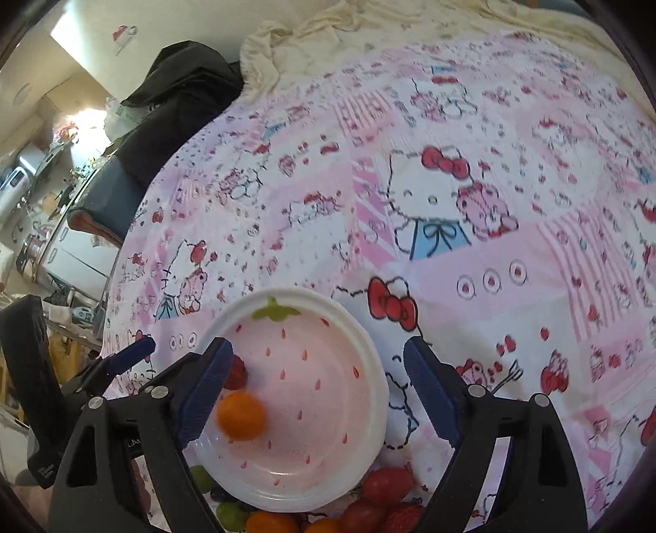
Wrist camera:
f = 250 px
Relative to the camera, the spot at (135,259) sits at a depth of 36.2cm.
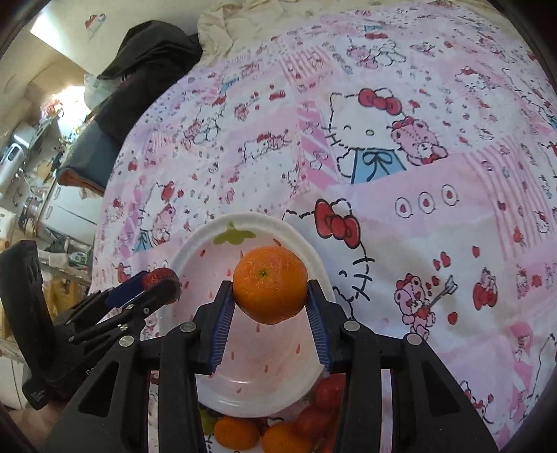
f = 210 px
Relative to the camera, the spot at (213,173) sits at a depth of 27.7cm.
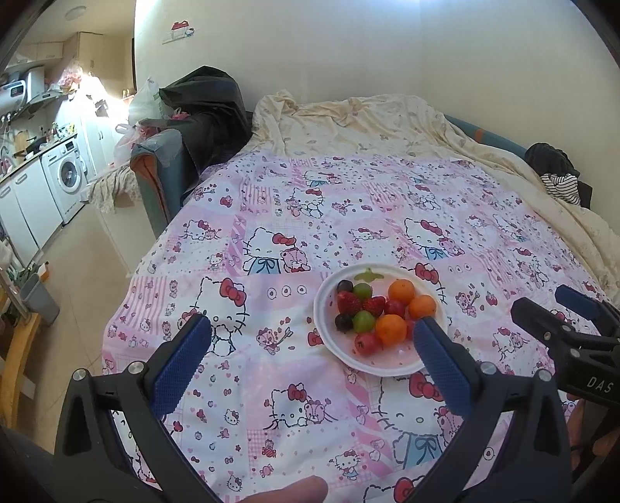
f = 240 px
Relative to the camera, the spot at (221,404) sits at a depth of 20.6cm.
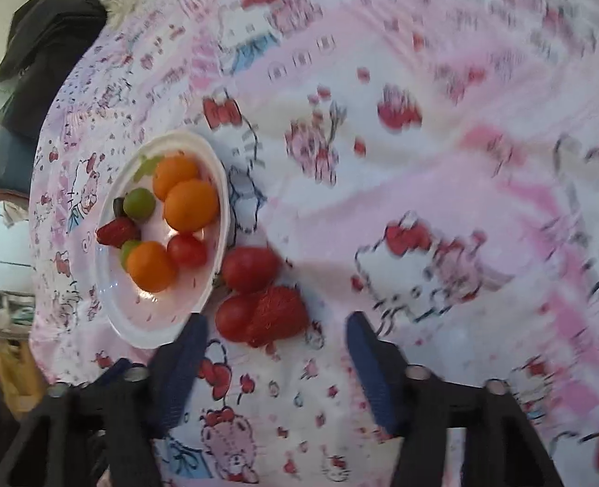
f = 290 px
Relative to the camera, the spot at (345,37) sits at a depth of 16.8cm.
